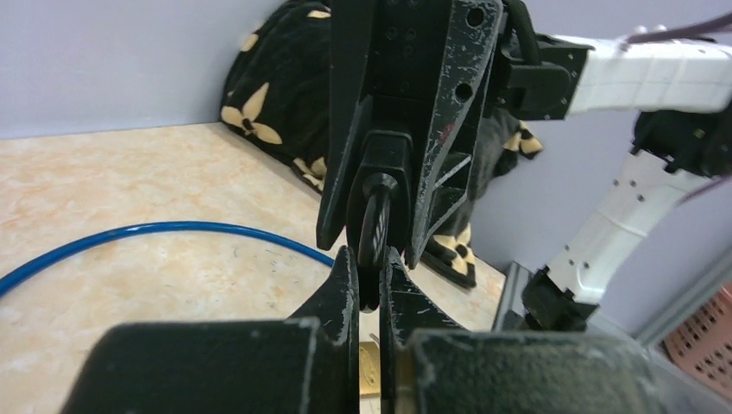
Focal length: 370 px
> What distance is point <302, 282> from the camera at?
approx. 0.52m
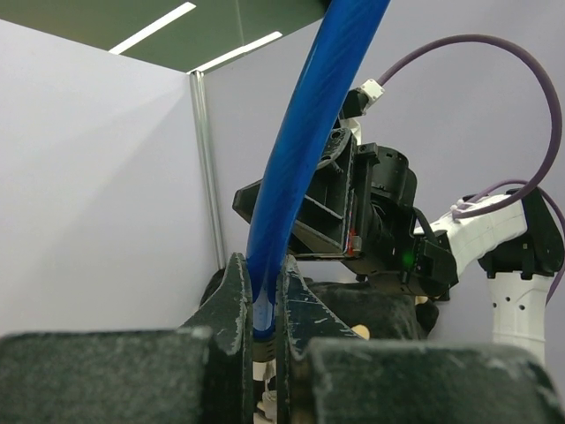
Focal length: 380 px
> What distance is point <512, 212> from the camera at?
approx. 0.49m
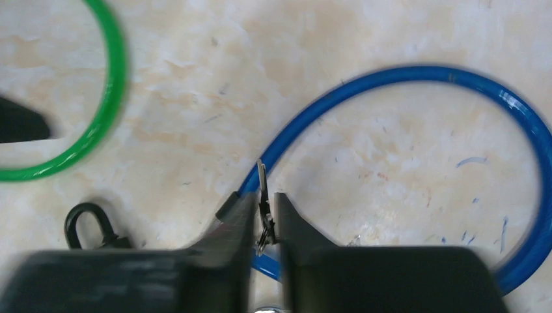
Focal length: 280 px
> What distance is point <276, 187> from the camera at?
approx. 0.22m
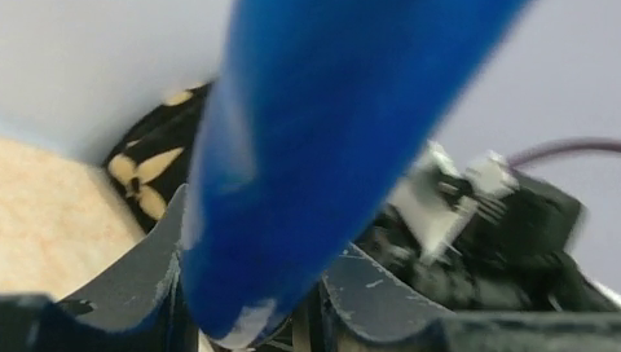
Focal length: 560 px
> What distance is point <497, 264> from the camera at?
approx. 0.40m
